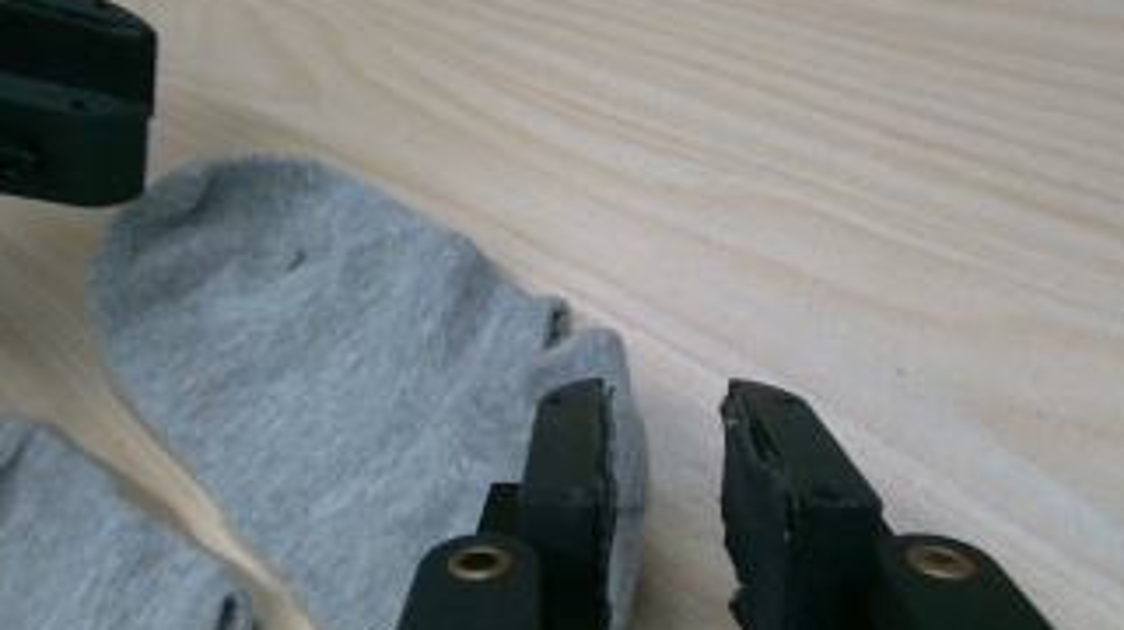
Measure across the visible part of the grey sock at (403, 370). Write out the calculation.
Physical size ~ 8.1 cm
Edge pixels: (280, 568), (479, 250)
Size in the image = sqrt((479 - 280)**2 + (568 - 250)**2) = 375 px
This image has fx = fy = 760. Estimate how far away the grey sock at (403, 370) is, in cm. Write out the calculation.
Distance from the camera = focal length * physical size / size in the image = 760 * 8.1 / 375 = 16.4 cm
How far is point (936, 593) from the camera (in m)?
0.063
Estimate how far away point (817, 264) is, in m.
0.164
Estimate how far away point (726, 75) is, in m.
0.198
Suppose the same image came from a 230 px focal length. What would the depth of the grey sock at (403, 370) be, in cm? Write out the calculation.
Distance from the camera = focal length * physical size / size in the image = 230 * 8.1 / 375 = 5.0 cm
